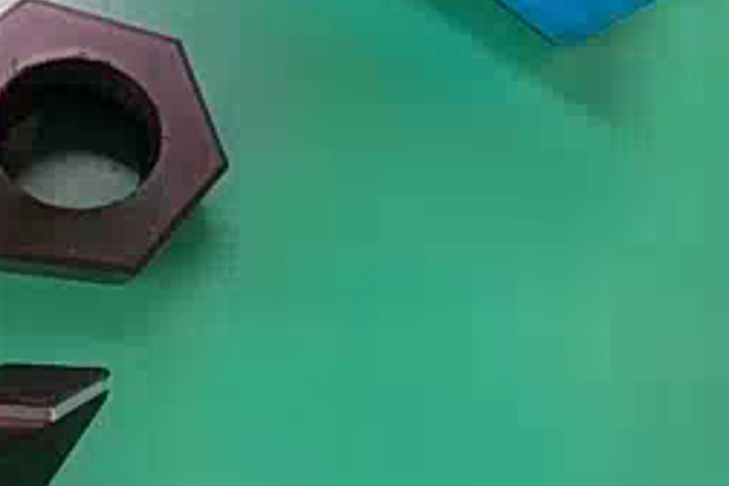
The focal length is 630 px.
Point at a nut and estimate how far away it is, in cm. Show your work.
Pixel: (50, 53)
Edge pixels: (14, 8), (119, 277)
Span in the image = sqrt((119 - 14)^2 + (277 - 8)^2) = 289 px
Real span: about 9.1 cm
Distance from the camera = focal length * real span / span in the image = 630 * 9.1 / 289 = 19.8 cm
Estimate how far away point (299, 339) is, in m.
0.274
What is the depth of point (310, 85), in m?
0.304
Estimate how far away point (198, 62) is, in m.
0.277
